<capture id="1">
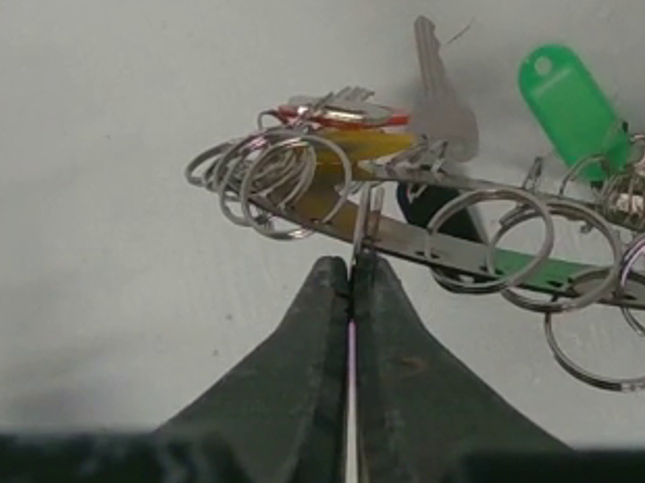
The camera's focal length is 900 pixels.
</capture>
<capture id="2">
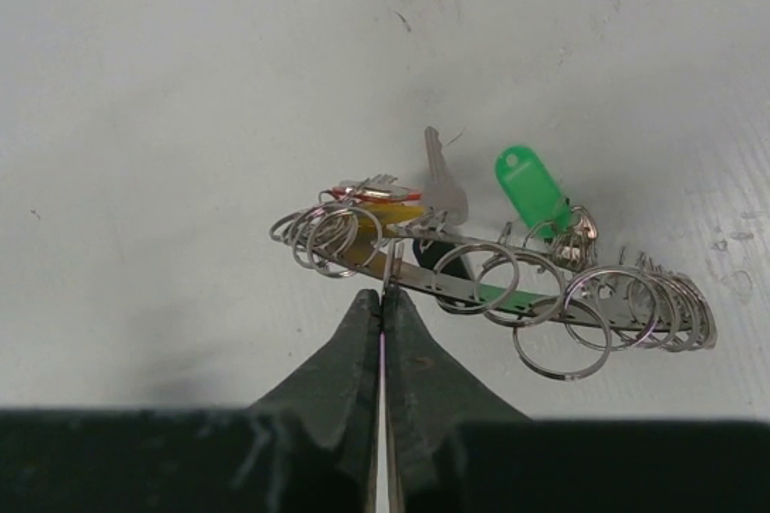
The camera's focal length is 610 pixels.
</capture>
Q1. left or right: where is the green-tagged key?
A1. Right.

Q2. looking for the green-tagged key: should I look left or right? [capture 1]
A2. Right.

